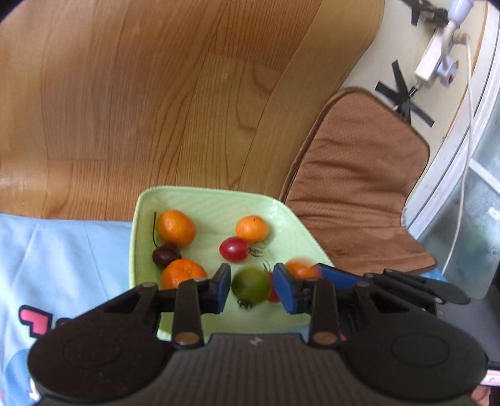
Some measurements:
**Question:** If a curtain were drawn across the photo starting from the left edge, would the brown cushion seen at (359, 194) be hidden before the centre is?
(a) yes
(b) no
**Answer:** (b) no

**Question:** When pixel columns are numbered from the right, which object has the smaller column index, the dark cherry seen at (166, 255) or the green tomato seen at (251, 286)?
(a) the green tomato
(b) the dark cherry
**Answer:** (a) the green tomato

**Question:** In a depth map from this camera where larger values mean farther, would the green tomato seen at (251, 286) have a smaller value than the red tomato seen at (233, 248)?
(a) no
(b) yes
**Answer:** (b) yes

